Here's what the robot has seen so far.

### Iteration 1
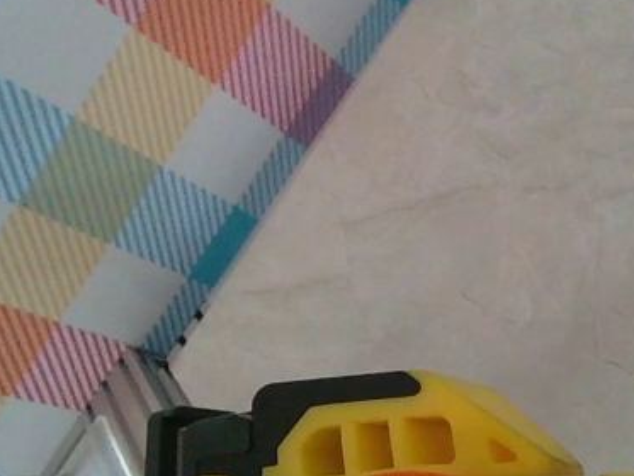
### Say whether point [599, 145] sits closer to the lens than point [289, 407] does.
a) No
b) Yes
a


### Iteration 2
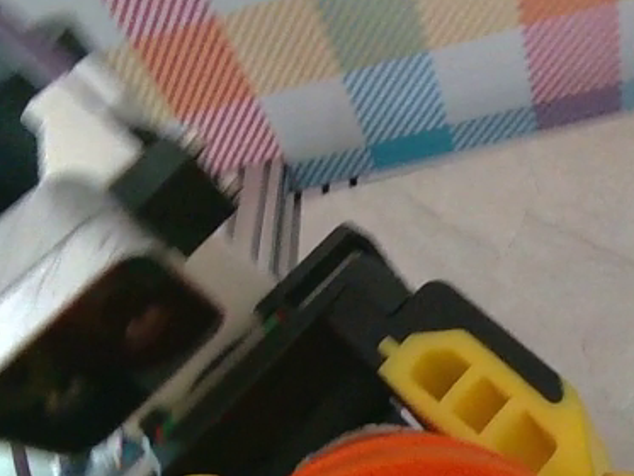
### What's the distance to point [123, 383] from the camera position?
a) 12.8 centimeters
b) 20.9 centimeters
a

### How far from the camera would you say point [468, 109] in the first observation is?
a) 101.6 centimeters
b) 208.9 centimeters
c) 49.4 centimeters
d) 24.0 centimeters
c

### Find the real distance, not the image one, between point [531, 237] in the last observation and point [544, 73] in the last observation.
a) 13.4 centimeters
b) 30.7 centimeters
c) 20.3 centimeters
c

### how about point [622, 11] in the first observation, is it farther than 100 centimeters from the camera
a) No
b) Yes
a

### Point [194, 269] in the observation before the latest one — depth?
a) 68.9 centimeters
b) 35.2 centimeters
a

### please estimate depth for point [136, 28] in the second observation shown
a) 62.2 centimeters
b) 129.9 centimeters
a

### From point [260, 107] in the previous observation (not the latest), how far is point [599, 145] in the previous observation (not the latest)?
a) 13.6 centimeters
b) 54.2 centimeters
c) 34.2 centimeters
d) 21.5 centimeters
c

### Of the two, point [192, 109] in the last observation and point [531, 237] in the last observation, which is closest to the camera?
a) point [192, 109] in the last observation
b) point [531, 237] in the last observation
b

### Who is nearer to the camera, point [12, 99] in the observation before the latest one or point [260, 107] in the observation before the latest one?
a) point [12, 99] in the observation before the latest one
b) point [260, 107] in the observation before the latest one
a

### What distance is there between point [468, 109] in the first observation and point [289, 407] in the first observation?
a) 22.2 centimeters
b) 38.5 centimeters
b

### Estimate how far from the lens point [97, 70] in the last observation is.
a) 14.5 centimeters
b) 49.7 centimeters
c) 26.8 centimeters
a

